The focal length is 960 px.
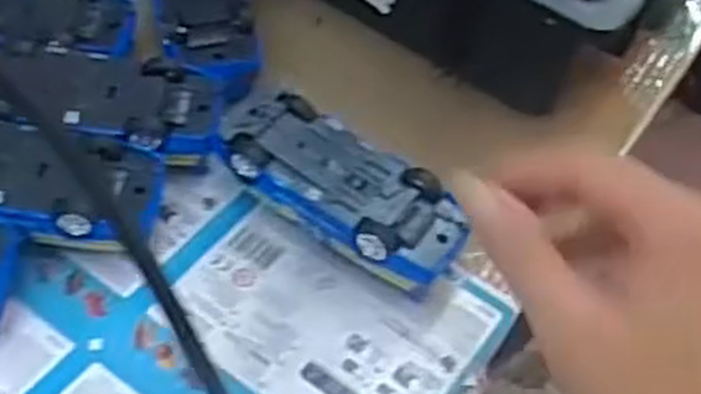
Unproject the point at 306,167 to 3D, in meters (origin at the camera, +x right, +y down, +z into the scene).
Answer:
(-0.021, -0.014, 0.462)

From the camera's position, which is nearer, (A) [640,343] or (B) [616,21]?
(A) [640,343]

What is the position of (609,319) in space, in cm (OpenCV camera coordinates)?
(8.6, 4.1, 32.1)

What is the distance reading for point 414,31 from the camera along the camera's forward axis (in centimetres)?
56.0

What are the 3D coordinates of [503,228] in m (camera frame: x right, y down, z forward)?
(0.055, 0.011, 0.343)

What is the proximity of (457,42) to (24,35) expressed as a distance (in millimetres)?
235

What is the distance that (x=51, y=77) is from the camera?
1.569ft

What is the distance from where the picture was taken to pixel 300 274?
47.0cm

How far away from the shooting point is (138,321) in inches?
17.62

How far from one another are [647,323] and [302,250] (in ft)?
0.668

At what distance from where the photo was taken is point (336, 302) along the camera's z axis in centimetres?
46.3

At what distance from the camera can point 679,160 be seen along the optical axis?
64.79 inches

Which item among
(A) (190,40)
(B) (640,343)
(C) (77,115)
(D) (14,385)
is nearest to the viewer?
(B) (640,343)

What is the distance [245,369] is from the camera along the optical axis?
1.418 ft

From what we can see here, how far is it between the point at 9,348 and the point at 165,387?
0.238ft

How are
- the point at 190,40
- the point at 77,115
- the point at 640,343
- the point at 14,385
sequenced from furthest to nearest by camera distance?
1. the point at 190,40
2. the point at 77,115
3. the point at 14,385
4. the point at 640,343

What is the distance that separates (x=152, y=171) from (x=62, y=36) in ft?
0.330

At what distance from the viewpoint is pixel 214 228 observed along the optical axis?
481 mm

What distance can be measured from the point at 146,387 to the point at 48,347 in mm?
49

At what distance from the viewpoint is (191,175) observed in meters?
0.498

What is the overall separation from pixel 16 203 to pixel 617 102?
348 mm

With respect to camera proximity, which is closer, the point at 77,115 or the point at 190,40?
the point at 77,115

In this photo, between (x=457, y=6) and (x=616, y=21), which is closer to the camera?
(x=616, y=21)
